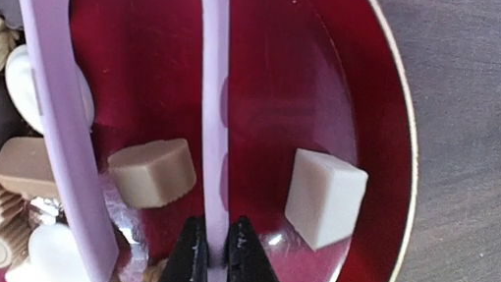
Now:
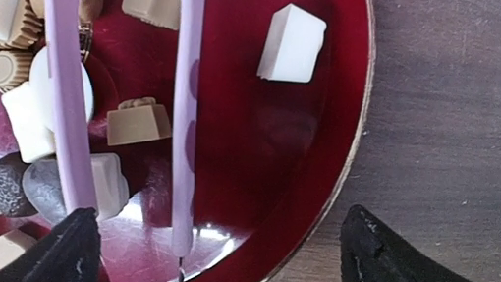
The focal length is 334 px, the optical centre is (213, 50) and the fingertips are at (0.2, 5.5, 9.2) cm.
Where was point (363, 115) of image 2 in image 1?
[404, 251]
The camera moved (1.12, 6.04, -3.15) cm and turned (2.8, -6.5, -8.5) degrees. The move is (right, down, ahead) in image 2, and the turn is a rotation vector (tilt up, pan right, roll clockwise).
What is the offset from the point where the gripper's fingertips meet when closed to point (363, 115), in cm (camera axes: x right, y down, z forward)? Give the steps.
Match in image 1: (404, 251)
Lens distortion: too large to triangulate
Depth ≈ 10.9 cm
Right of the camera ≈ 5.4 cm
Down from the camera ≈ 2.3 cm
From the fingertips = (right, down, depth) - fingertips = (5.4, 2.3, 10.9) - (0.2, 5.5, 9.2) = (5.2, -3.2, 1.7) cm
Would the fingertips close on that exact spot? no
